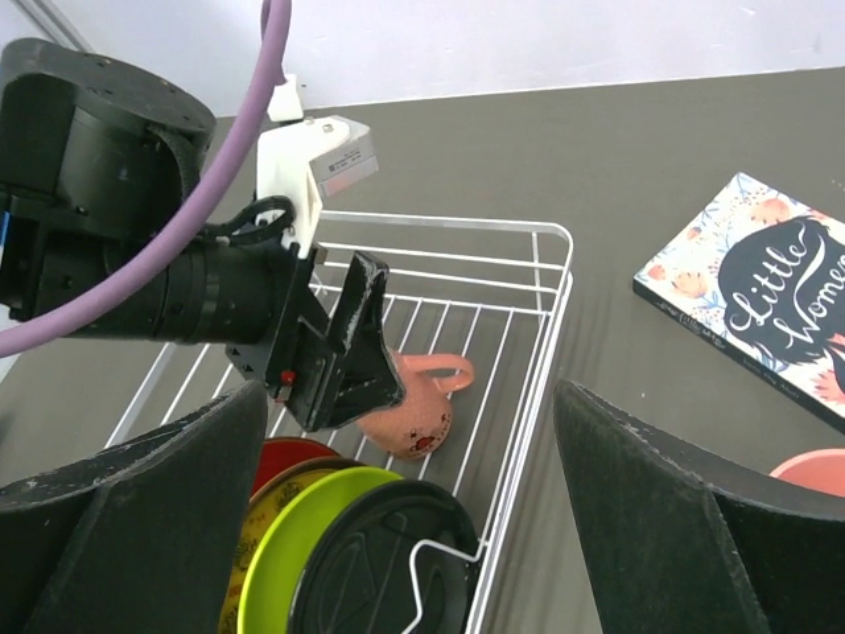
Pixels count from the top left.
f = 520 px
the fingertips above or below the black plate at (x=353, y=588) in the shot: above
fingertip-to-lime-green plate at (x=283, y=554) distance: 7.8 in
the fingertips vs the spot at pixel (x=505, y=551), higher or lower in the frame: higher
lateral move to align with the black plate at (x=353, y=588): left: 1.4 in
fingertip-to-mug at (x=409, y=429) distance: 9.2 in
